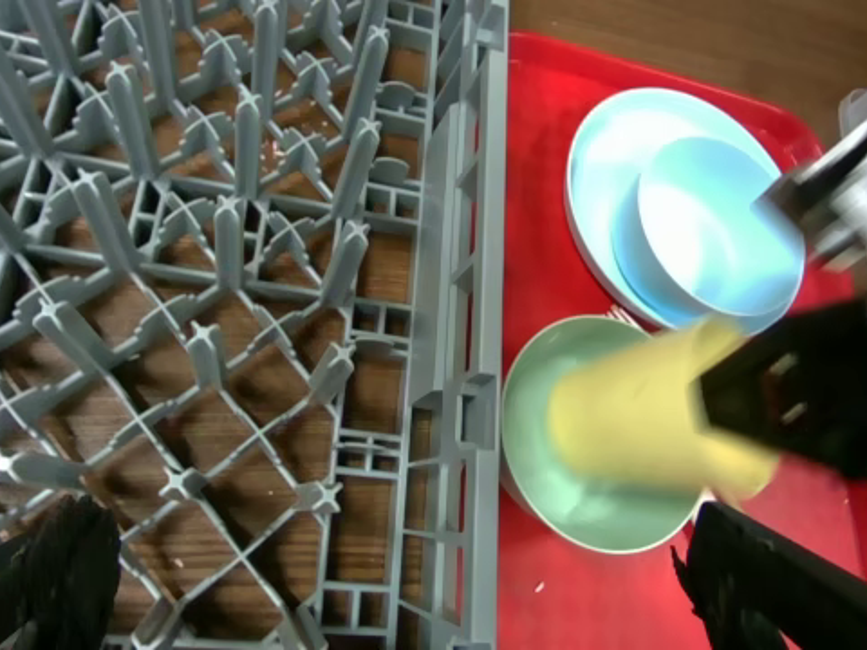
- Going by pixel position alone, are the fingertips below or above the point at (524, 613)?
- above
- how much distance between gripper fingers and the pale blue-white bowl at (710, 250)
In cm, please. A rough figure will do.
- 38 cm
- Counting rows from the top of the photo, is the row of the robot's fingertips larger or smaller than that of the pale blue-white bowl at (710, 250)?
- larger
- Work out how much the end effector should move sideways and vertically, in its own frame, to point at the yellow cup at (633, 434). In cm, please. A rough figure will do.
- right: 11 cm, down: 10 cm
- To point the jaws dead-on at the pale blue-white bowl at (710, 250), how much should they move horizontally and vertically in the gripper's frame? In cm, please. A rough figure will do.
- right: 21 cm, down: 6 cm
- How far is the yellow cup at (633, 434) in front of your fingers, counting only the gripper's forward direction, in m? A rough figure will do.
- 0.16 m
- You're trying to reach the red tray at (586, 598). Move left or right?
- right
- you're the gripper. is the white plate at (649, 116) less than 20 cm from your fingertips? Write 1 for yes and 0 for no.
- 0
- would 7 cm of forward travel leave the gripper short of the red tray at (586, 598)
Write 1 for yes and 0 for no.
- 1
